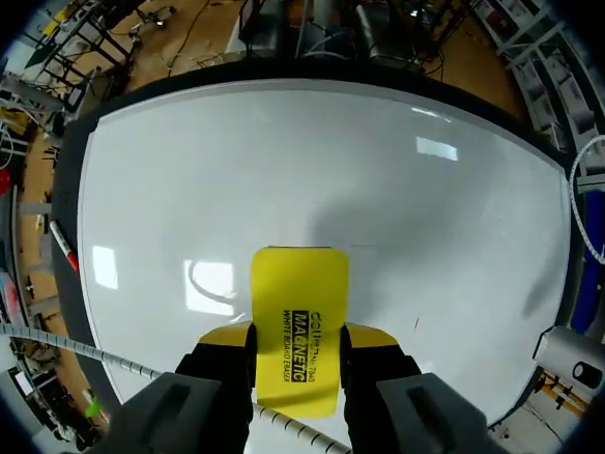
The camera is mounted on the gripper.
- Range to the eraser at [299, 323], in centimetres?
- 10.1 centimetres
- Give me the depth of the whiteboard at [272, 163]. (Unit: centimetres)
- 18.7 centimetres
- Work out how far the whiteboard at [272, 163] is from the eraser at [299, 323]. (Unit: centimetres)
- 13.8 centimetres
